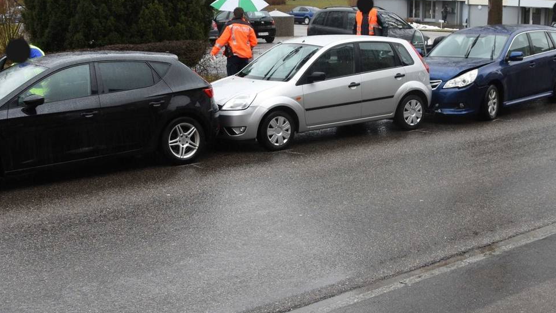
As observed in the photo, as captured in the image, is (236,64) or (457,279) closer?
(457,279)

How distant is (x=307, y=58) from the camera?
12.3 m

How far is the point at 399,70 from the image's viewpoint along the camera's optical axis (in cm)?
1319

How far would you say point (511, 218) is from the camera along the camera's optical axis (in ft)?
27.0

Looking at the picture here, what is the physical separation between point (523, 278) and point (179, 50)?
1195 centimetres

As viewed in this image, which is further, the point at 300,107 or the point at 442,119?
the point at 442,119

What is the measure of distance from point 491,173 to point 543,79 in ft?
20.1

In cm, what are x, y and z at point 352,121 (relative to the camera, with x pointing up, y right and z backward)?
(55, 118, -1285)

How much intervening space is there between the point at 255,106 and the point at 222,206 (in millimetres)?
3055

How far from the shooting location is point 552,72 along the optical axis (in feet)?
52.1

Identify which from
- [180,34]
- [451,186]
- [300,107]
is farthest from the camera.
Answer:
[180,34]

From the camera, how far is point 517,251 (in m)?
7.17

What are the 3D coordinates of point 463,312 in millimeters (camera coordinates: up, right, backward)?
(-1134, 1349, -5793)

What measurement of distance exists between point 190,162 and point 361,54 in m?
3.36

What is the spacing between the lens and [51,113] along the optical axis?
989cm

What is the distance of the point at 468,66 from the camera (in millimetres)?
14498

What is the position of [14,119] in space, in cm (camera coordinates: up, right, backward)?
(42, -304, -964)

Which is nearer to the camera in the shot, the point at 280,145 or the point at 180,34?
the point at 280,145

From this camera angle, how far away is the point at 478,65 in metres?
14.5

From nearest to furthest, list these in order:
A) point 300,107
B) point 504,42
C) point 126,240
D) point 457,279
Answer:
1. point 457,279
2. point 126,240
3. point 300,107
4. point 504,42

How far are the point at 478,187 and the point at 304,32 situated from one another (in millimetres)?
40371

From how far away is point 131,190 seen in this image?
983cm

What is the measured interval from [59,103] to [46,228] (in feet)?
7.38
